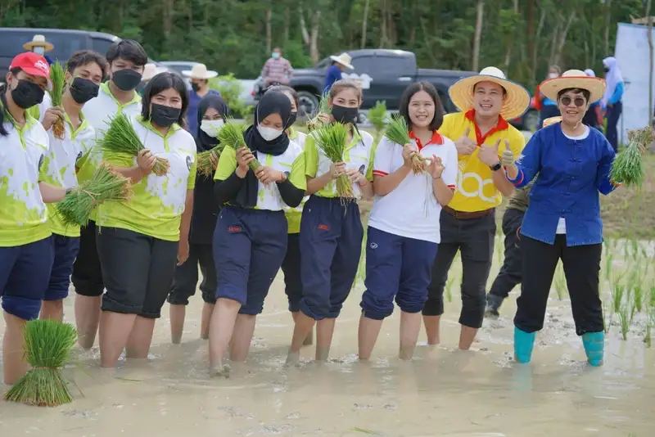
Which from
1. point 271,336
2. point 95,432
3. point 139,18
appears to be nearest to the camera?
point 95,432

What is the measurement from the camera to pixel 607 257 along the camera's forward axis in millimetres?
8875

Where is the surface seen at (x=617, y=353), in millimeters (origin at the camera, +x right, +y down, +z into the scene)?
(1884, 880, 6566)

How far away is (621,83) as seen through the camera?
15.4 m

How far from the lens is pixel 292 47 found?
29.8 metres

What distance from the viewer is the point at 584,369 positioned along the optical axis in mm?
6195

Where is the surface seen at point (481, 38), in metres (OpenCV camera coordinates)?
(5.01, -5.87, 33.03)

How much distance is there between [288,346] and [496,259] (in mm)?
3459

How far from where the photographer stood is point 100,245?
18.7ft

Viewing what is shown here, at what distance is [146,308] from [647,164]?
10.5 meters

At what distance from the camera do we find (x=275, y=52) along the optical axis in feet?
67.9

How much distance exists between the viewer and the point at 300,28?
3216 centimetres

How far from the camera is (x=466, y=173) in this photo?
6.31 m

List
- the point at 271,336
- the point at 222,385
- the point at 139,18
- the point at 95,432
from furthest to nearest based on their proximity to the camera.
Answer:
the point at 139,18
the point at 271,336
the point at 222,385
the point at 95,432

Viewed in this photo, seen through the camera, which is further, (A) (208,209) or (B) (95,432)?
(A) (208,209)

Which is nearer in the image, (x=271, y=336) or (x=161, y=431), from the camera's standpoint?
(x=161, y=431)

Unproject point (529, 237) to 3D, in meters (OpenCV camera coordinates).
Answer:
(1.22, 0.12, 6.13)

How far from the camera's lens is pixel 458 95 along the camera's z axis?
256 inches

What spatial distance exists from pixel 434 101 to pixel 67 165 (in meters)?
2.16

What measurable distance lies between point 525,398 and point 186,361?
2043 millimetres

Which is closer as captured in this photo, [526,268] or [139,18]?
[526,268]

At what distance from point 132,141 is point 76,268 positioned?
1.09 metres

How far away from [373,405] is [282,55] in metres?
24.9
